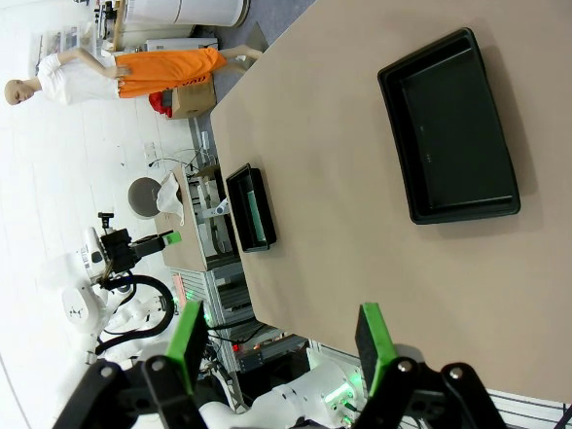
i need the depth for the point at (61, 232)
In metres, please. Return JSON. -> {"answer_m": 2.733}
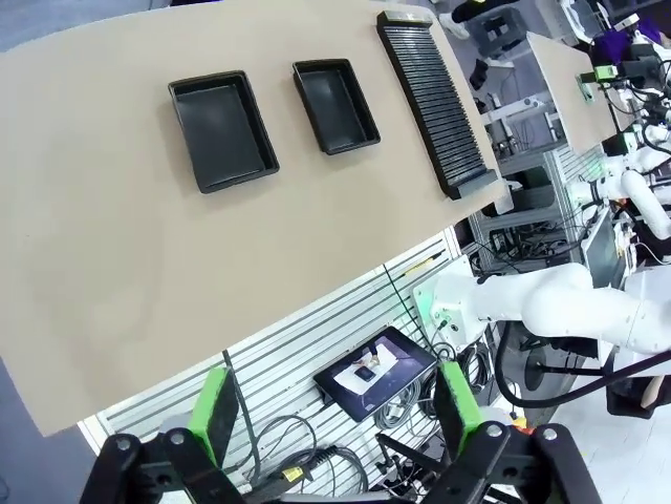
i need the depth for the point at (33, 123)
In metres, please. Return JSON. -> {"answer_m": 0.407}
